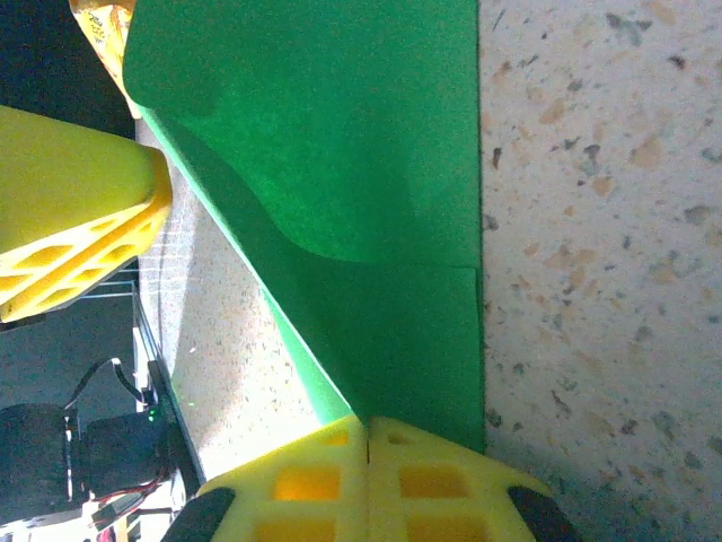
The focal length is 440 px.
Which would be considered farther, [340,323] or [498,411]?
[340,323]

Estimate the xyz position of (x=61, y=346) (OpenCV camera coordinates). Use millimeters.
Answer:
(-431, 101, 625)

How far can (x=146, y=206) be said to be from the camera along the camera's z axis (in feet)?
0.345

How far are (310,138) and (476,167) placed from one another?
4.1 cm

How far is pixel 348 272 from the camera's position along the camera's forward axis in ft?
0.343

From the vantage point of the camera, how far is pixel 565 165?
6.8cm

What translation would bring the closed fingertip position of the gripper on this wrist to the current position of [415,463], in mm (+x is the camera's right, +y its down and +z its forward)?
(7, -4, -22)

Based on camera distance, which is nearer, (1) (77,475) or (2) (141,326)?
(1) (77,475)

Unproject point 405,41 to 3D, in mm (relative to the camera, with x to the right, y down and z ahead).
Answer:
(9, -47, 87)

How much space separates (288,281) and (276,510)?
0.057m

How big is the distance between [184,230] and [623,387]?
0.991 feet

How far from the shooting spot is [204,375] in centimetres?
28.8

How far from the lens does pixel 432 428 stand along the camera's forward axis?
0.092 meters

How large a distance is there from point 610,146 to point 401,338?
5.3 cm

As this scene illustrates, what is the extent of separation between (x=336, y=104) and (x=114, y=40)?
1.019ft

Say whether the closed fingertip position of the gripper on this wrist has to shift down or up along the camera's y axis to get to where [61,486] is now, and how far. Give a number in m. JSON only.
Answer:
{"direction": "down", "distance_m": 0.124}

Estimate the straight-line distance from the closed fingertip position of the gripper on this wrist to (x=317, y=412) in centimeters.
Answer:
5.8

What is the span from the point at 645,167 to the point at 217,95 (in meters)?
0.089

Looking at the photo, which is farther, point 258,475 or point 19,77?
point 19,77

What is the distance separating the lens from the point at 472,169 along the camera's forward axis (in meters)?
0.082

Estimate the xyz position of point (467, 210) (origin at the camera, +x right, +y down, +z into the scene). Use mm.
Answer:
(20, -12, 83)

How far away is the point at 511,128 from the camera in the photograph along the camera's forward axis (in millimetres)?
76

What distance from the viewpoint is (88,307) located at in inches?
24.77

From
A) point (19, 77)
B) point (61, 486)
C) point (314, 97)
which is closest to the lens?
point (314, 97)

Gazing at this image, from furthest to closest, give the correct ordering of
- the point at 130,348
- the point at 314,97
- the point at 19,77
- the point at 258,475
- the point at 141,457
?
the point at 130,348, the point at 19,77, the point at 141,457, the point at 314,97, the point at 258,475

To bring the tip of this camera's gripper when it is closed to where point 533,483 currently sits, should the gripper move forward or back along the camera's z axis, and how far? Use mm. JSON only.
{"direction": "back", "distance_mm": 29}

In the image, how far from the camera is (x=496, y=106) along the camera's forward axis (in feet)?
0.257
